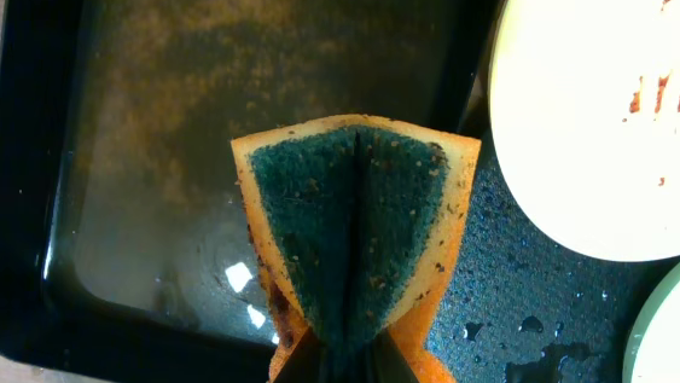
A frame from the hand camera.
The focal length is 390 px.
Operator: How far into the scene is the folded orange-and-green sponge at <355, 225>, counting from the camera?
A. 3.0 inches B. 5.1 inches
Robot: A
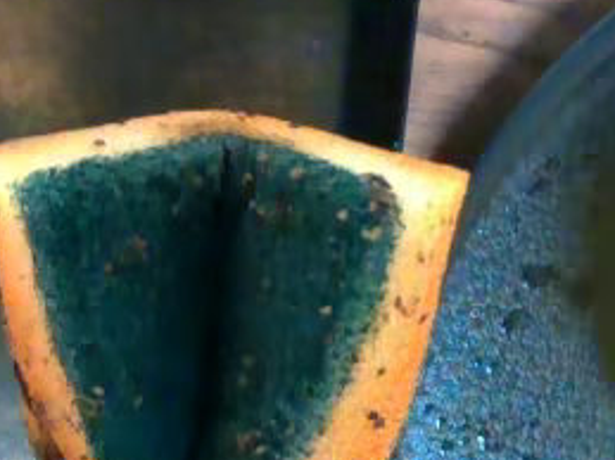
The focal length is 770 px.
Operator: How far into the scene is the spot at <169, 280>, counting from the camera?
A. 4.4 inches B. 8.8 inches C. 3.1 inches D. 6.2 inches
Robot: C
